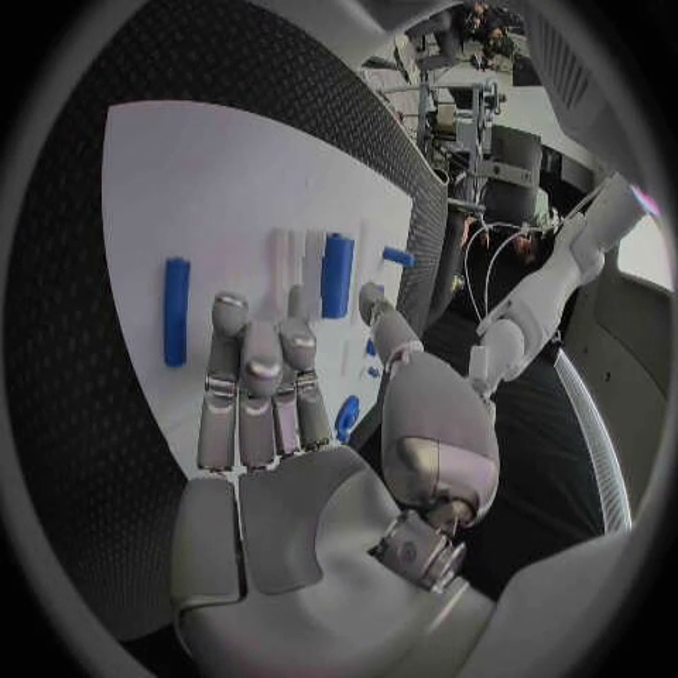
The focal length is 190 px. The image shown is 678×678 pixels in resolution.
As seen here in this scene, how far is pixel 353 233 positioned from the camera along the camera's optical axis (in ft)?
0.67

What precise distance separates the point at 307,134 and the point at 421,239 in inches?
14.02

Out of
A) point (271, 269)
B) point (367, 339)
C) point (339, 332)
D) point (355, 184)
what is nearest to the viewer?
point (271, 269)

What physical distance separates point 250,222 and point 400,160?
257mm

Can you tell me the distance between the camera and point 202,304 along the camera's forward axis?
4.24 inches

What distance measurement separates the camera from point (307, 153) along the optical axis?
0.13m

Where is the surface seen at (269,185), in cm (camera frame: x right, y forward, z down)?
(-4.9, 11.7, -8.9)

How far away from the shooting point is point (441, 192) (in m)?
0.44

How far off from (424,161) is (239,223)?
39.4 cm

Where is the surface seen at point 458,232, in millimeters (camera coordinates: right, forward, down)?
(826, 1051, -567)

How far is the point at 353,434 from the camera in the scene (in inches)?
16.43

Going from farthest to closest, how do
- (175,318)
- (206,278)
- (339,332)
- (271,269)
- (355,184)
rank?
(339,332), (355,184), (271,269), (206,278), (175,318)

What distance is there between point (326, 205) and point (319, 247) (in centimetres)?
3.4

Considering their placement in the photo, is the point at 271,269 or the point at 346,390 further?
the point at 346,390

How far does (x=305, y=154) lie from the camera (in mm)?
129

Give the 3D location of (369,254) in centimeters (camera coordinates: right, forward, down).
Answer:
(4.4, 23.7, -8.6)

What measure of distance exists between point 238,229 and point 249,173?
0.03 metres

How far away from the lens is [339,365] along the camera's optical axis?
26.7cm

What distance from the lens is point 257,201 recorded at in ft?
0.38

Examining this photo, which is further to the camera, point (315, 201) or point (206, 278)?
point (315, 201)

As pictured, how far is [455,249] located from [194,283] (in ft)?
4.73

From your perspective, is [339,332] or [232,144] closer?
[232,144]

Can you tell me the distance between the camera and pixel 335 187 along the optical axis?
0.537 feet
